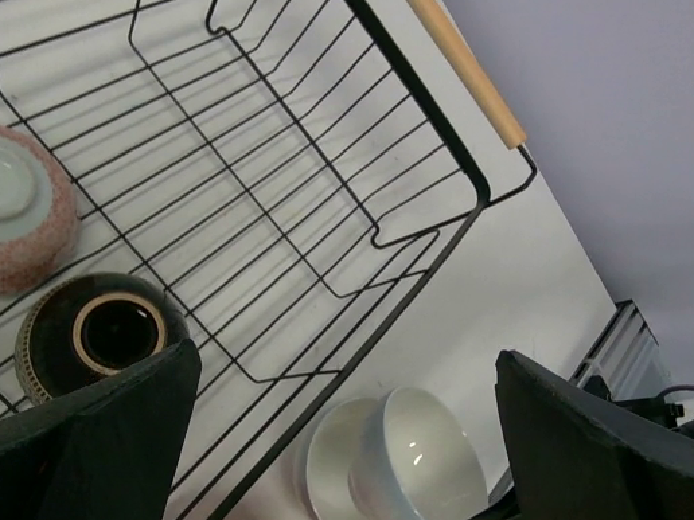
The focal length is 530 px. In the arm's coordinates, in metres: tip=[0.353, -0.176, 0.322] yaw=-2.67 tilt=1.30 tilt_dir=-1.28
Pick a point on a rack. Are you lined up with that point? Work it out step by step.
Rack: pixel (265, 164)
Going straight down, the gripper lands at: (128, 440)
Offset right in the picture ≈ 0.080 m
Offset up in the picture ≈ 0.269 m
Picture right, in the arm's axes = (cos(yaw), sin(yaw)) = (cos(-2.67), sin(-2.67)) = (-0.891, -0.454)
Picture up, in the arm's axes = (-sin(yaw), cos(yaw)) = (0.454, -0.891)
Move = offset right · picture right + offset up · picture up = 0.080 · (-0.891, -0.454) + 0.269 · (0.454, -0.891) = (0.051, -0.276) m
Goal = tip + move = (0.353, -0.176) + (0.051, -0.276) = (0.404, -0.452) m
Length of the move = √(0.051² + (-0.276)²) = 0.281 m
Lined up (within 0.02 m)? 0.281 ≥ 0.02, so no
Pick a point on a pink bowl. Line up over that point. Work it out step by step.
Pink bowl: pixel (8, 222)
Going straight down, the gripper lands at: (128, 440)
Offset right in the picture ≈ -0.103 m
Offset up in the picture ≈ 0.114 m
Picture right, in the arm's axes = (cos(yaw), sin(yaw)) = (cos(-2.67), sin(-2.67)) = (-0.891, -0.454)
Picture up, in the arm's axes = (-sin(yaw), cos(yaw)) = (0.454, -0.891)
Move = offset right · picture right + offset up · picture up = -0.103 · (-0.891, -0.454) + 0.114 · (0.454, -0.891) = (0.144, -0.055) m
Goal = tip + move = (0.353, -0.176) + (0.144, -0.055) = (0.497, -0.231) m
Length of the move = √(0.144² + (-0.055)²) = 0.154 m
Lined up already (within 0.02 m)? 0.154 ≥ 0.02, so no
